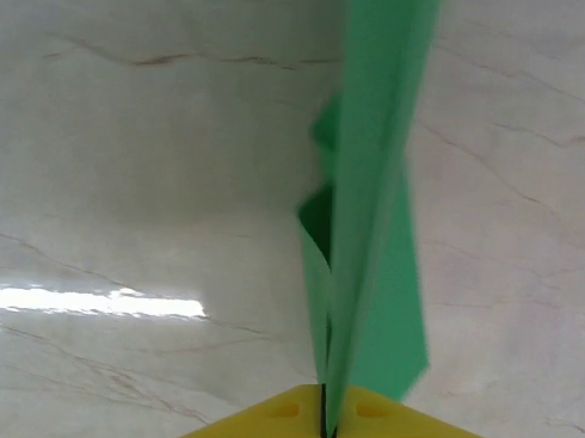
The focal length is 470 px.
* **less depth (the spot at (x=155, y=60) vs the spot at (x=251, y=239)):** the spot at (x=155, y=60)
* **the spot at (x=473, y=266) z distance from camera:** 6.5in
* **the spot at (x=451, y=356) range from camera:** 6.9in
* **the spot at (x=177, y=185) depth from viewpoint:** 5.0in
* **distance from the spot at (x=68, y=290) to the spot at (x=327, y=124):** 3.3in
